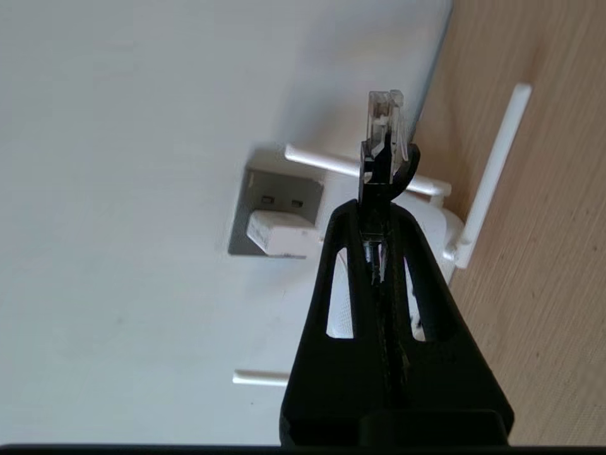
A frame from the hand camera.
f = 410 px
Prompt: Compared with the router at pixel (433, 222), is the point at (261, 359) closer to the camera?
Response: Nope.

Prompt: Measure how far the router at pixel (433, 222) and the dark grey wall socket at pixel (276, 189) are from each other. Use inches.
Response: 6.1 inches.

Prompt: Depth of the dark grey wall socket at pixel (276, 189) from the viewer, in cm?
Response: 40.2 centimetres.

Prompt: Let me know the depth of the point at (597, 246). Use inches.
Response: 11.6 inches.

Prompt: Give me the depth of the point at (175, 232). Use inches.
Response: 15.2 inches.

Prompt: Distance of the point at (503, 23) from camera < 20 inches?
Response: Yep.

